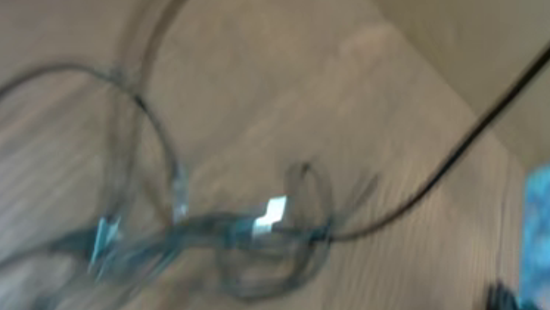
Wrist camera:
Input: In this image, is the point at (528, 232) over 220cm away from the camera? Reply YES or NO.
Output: NO
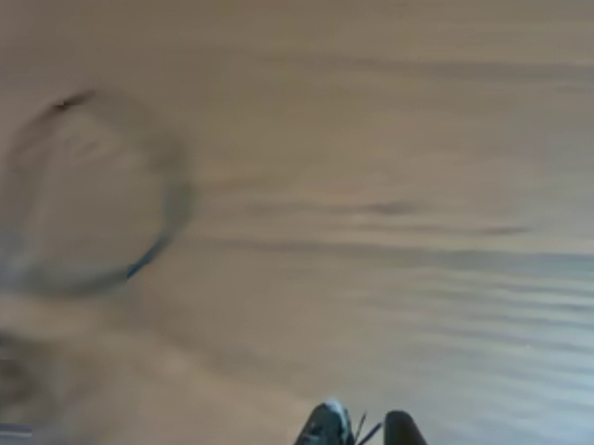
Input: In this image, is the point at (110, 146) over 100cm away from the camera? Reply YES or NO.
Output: NO
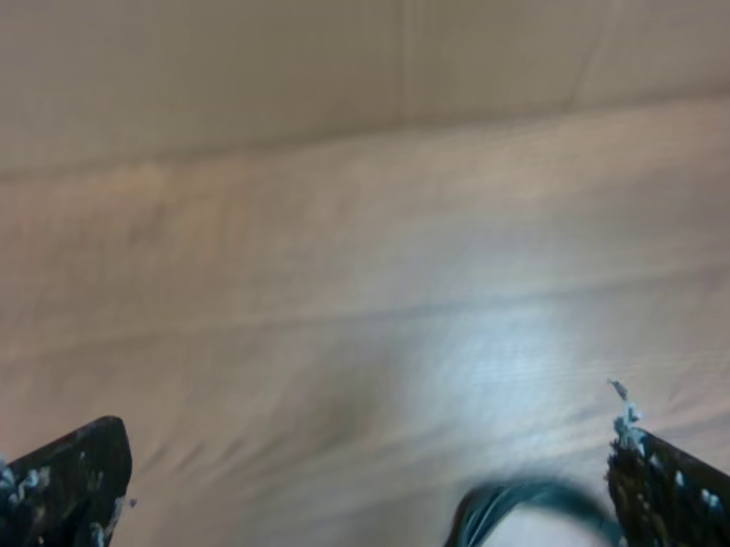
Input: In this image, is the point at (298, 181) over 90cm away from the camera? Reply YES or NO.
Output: NO
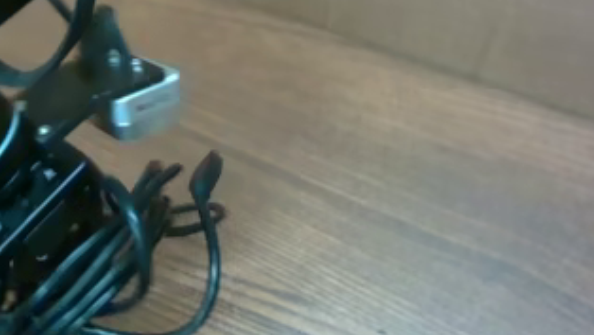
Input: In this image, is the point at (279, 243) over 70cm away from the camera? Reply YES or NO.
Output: NO
